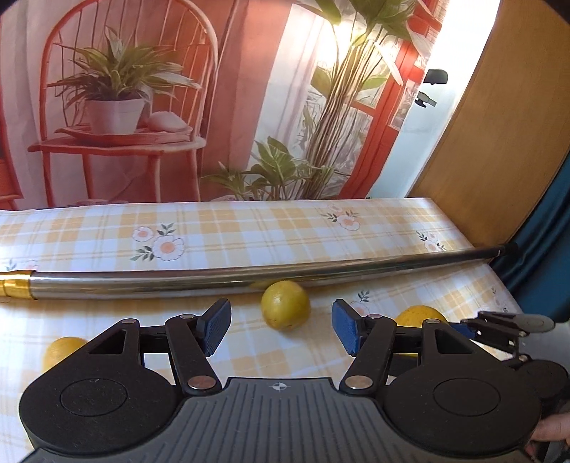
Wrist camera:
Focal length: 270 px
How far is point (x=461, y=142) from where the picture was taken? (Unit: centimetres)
around 49.0 centimetres
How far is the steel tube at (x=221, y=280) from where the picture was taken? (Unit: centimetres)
around 24.6 centimetres
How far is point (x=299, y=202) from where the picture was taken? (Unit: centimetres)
around 43.4 centimetres
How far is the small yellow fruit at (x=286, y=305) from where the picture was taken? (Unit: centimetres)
around 23.0 centimetres
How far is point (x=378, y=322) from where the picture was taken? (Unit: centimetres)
around 9.6 centimetres
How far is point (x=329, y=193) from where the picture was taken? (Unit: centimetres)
around 74.6 centimetres
